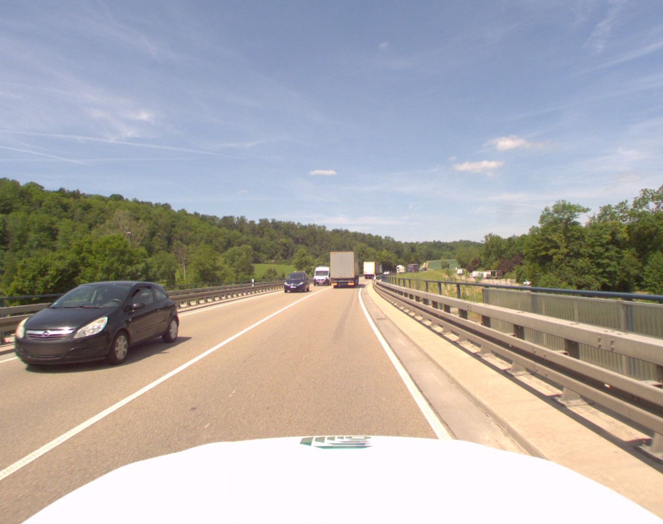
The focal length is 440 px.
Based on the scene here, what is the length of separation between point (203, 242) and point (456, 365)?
74.8 m

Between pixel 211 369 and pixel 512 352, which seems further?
pixel 211 369

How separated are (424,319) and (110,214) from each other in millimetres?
71093

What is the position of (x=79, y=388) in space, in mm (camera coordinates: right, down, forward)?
(-3427, 1707, 5896)

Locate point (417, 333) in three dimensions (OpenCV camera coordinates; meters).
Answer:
(1.97, 1.62, 10.00)

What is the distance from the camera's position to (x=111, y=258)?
165 feet

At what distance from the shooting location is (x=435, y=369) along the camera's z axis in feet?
21.6

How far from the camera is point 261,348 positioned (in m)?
8.92

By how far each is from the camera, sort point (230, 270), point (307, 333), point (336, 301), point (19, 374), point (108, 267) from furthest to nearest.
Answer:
point (230, 270) > point (108, 267) > point (336, 301) > point (307, 333) > point (19, 374)

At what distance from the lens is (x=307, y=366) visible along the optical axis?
6911 millimetres

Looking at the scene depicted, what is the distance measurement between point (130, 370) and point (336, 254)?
38685 millimetres

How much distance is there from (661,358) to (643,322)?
1.90 m

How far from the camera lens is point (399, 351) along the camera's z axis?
8.32 m

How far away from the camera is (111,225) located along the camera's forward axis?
234 ft

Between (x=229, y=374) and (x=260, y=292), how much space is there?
30294mm

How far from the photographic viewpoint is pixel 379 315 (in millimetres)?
15453

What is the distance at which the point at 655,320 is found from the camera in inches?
181

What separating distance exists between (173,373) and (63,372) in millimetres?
1881

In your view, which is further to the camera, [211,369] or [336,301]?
[336,301]

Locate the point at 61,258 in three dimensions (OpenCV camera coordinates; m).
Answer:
(-43.07, -0.55, 69.49)

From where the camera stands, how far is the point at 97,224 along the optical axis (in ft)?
232

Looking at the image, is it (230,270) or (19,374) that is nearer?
(19,374)

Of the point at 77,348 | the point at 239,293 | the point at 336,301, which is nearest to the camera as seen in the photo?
the point at 77,348
